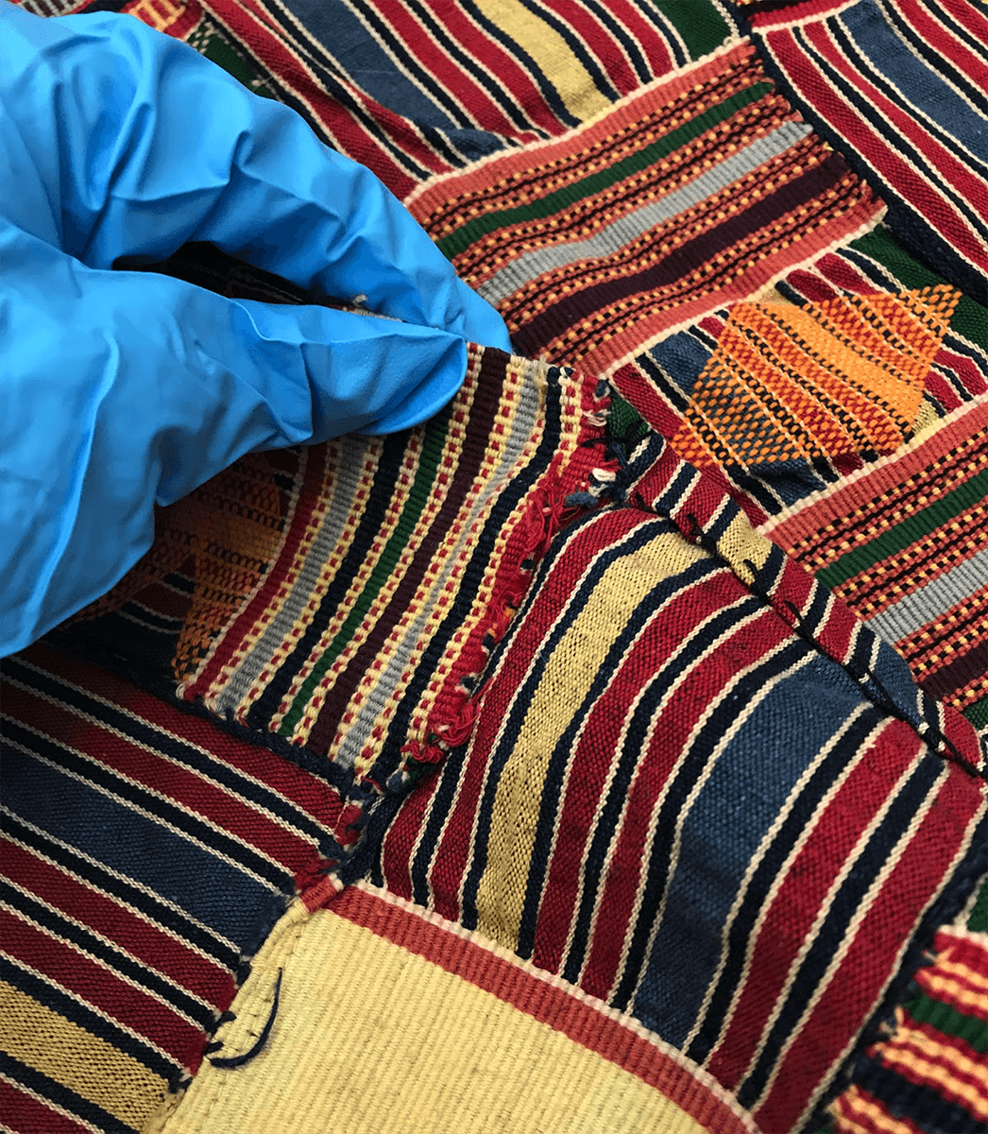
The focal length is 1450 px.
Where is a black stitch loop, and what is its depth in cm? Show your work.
Position in the image: (260, 1039)
Edge pixels: (227, 1067), (282, 970)
Apparent size = √((282 - 227)² + (1067 - 970)²) = 112 px
Real size ≈ 1.8 cm
Distance from the camera = focal length · real size / apparent size = 1450 · 1.8 / 112 = 23.3 cm
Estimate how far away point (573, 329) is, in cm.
26.3
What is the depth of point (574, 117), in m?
0.28
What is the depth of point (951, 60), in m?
0.28
